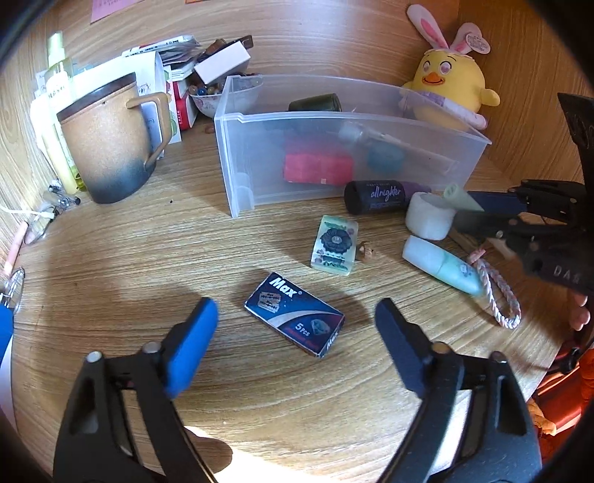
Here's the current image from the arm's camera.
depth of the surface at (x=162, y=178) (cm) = 20.1
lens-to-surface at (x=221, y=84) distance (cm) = 23.5
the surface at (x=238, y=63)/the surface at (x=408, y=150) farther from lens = surface at (x=238, y=63)
